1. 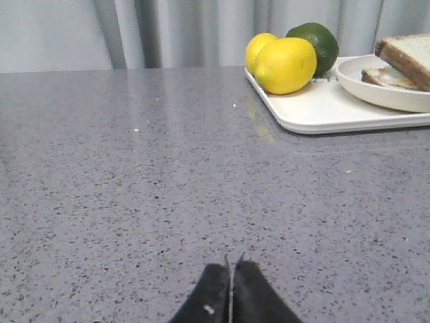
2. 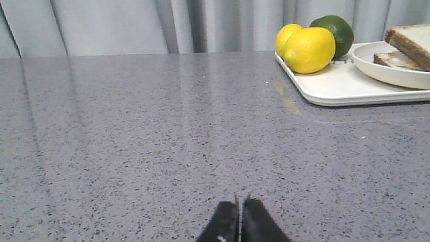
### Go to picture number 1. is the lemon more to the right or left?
Right.

